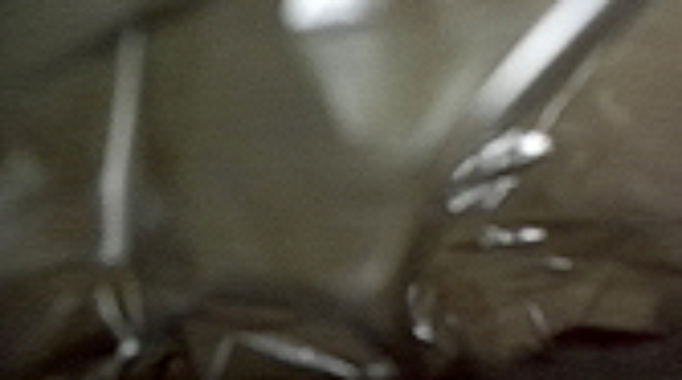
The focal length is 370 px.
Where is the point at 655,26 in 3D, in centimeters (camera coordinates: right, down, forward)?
(9.1, -4.7, 10.6)

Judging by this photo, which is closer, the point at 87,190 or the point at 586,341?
the point at 586,341

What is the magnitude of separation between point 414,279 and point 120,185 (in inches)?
4.61

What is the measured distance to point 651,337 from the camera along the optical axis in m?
0.101

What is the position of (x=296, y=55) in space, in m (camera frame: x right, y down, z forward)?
(-0.016, -0.048, 0.133)

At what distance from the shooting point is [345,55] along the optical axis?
0.418 feet

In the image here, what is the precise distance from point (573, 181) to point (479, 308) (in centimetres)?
4.8

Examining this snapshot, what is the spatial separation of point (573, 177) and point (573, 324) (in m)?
0.043

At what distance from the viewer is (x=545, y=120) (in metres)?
0.112

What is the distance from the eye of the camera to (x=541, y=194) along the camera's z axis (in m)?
0.113

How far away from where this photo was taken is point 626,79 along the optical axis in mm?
107

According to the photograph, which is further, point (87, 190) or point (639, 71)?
point (87, 190)

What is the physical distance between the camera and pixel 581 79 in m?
0.110

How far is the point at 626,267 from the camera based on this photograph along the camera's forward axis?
0.108 m

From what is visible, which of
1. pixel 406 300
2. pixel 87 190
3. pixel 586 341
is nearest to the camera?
pixel 586 341

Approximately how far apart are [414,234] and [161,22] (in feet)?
0.410

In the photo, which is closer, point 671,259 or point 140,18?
point 671,259

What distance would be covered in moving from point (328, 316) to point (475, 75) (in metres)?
0.095

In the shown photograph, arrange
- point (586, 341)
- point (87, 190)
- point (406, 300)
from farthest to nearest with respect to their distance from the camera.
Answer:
point (87, 190) > point (406, 300) > point (586, 341)

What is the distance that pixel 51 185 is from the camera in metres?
0.178

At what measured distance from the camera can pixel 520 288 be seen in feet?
0.374

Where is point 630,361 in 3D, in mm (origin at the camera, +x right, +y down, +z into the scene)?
(73, 44, 94)

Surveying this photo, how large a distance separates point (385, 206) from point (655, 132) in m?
0.081
